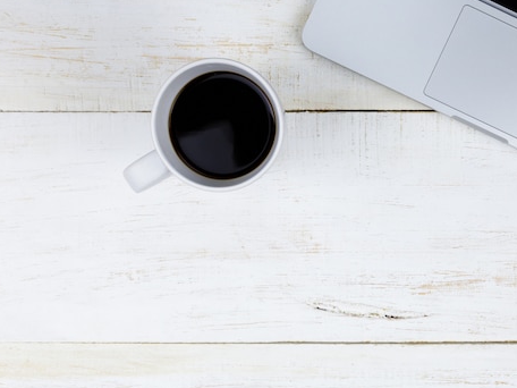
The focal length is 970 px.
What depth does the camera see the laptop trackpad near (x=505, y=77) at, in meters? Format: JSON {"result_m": 0.703}
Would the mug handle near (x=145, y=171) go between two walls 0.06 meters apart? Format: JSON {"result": true}
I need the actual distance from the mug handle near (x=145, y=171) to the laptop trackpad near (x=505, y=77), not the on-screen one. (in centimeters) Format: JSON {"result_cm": 26.4}
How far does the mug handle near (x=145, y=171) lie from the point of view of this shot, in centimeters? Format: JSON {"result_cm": 63.9}
